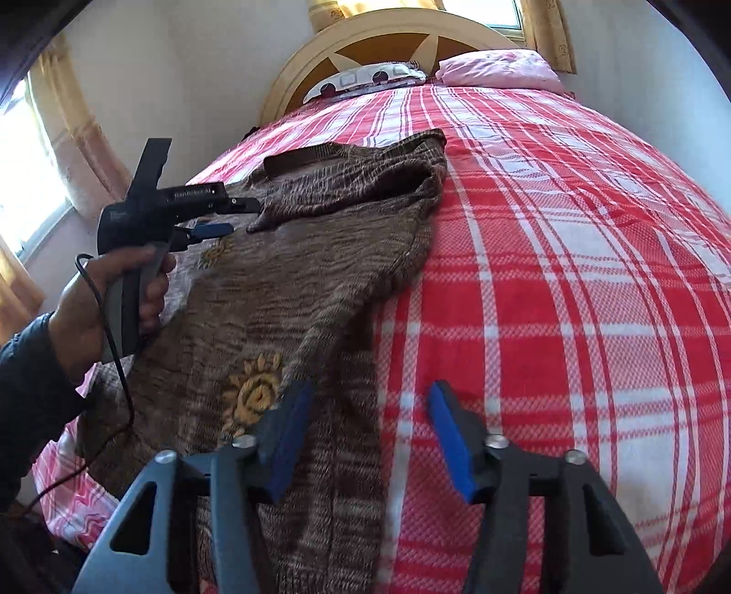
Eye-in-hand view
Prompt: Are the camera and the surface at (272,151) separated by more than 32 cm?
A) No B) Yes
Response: B)

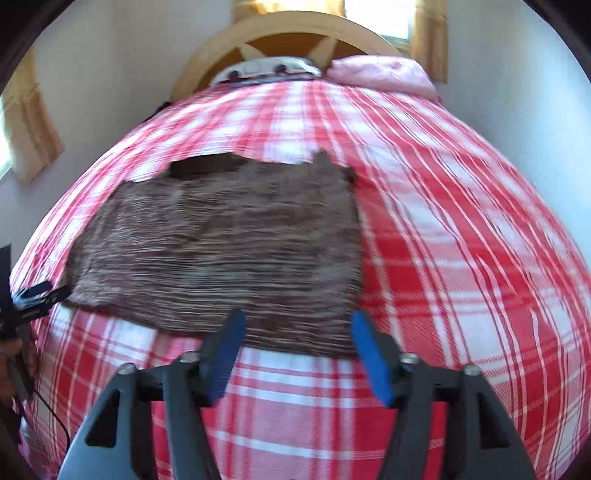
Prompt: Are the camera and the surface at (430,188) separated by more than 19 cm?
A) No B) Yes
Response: B)

